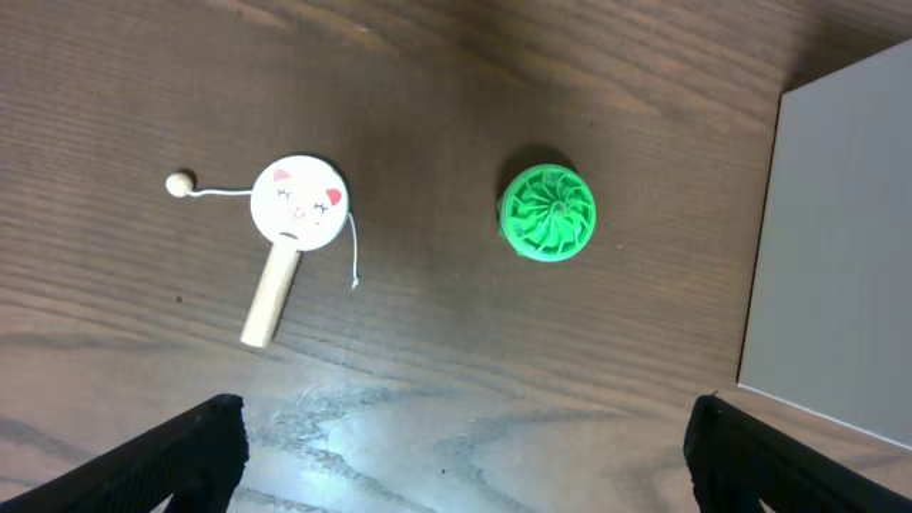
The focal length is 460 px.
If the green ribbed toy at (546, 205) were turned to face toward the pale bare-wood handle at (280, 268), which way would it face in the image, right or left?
Left.

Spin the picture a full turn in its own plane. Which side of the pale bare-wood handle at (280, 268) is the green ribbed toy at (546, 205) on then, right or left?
Right.

